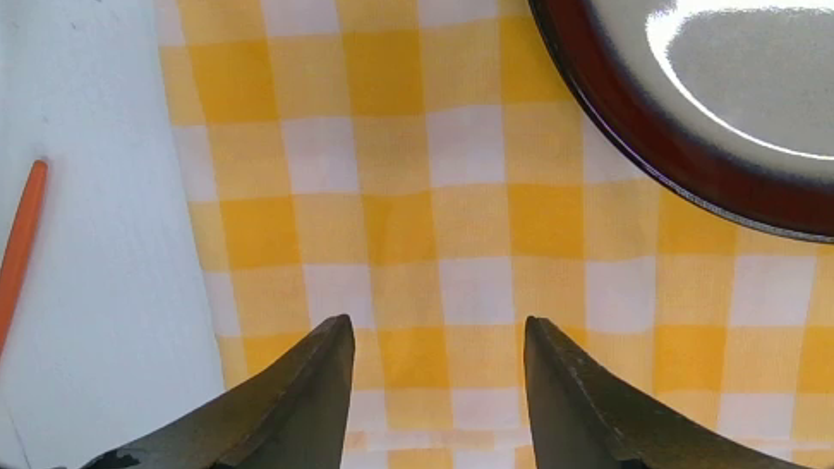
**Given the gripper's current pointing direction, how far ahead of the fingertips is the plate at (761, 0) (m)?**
Roughly 0.086 meters

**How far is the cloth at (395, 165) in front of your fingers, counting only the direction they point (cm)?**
Roughly 7.6 centimeters

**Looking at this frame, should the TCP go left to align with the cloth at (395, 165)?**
Yes

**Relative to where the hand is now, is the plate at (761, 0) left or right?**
Right

